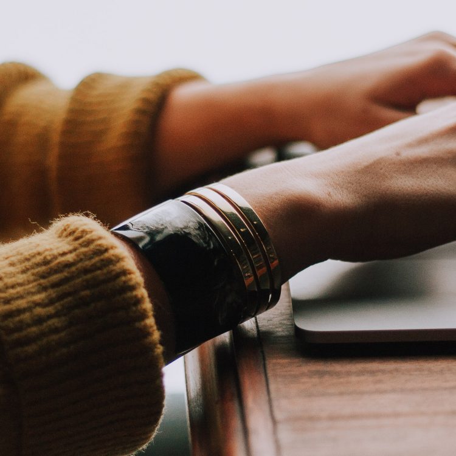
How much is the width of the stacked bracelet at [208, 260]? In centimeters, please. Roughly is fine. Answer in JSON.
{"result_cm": 5}
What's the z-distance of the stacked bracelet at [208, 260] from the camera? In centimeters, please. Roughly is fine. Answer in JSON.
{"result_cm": 35}
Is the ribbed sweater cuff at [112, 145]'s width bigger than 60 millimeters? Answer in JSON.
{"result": true}
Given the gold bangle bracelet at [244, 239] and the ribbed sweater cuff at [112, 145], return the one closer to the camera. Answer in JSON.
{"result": "gold bangle bracelet"}
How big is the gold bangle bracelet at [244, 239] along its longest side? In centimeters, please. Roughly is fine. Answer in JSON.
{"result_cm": 6}
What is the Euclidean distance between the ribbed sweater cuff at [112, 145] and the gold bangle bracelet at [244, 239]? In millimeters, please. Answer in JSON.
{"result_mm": 222}
